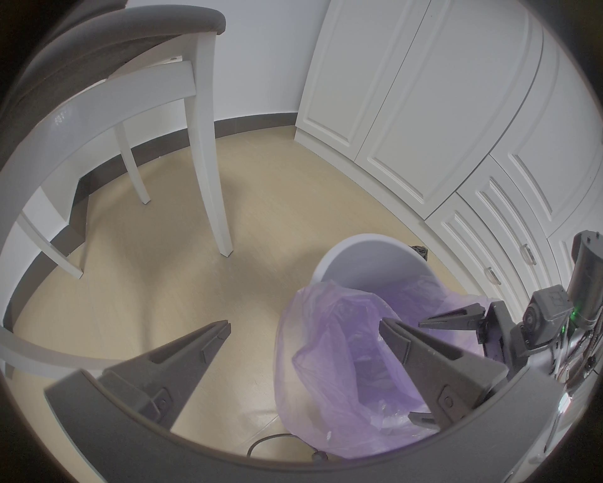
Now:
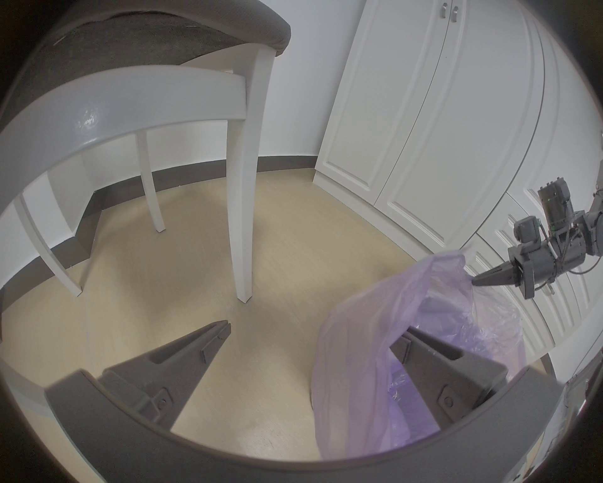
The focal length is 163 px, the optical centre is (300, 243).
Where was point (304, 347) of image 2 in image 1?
[280, 293]
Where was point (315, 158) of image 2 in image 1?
[295, 114]
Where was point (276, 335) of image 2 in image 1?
[256, 282]
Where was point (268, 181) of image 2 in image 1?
[247, 142]
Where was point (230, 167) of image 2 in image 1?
[192, 136]
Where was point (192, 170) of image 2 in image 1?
[170, 139]
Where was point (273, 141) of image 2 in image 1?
[251, 100]
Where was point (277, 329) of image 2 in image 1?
[256, 277]
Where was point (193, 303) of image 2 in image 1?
[182, 262]
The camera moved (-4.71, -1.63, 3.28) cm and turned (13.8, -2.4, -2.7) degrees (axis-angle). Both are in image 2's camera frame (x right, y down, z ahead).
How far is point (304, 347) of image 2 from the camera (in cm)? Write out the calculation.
In image 1: (280, 293)
Lens distortion: too large to triangulate
Depth by eye ≈ 31.0 cm
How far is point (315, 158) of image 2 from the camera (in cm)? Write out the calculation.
In image 1: (295, 114)
Lens distortion: too large to triangulate
Depth by eye ≈ 108.1 cm
